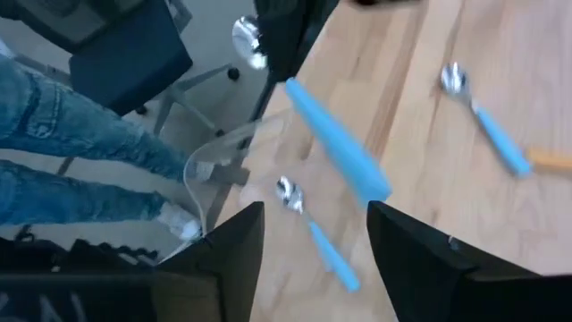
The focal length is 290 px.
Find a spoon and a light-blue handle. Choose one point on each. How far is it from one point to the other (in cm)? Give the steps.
Spoon: at (453, 75), depth ≈ 36.0 cm
Light-blue handle: at (509, 151), depth ≈ 31.2 cm
Offset across the image ≈ 10.3 cm
Depth offset = 36.0 - 31.2 = 4.8 cm
Total distance = sqrt(offset across the image^2 + depth offset^2) = sqrt(10.3^2 + 4.8^2) = 11.4 cm
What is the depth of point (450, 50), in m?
0.387
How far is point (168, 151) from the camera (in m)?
1.214
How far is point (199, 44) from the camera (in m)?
1.848
